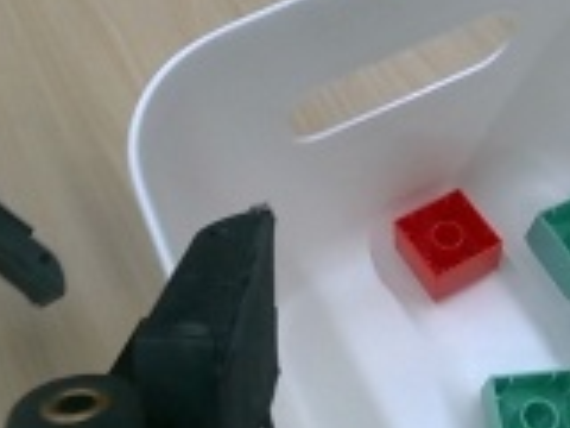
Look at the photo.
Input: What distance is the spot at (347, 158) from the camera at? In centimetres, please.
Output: It's 26.8cm away.
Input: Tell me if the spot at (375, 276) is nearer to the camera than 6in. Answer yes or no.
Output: no
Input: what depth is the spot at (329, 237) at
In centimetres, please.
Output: Maybe 30.7cm.
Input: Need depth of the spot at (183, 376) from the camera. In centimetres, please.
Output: 6.9cm.
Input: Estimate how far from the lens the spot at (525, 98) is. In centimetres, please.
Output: Looks like 28.6cm.
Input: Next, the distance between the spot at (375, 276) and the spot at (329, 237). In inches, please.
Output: The distance is about 1.1in.
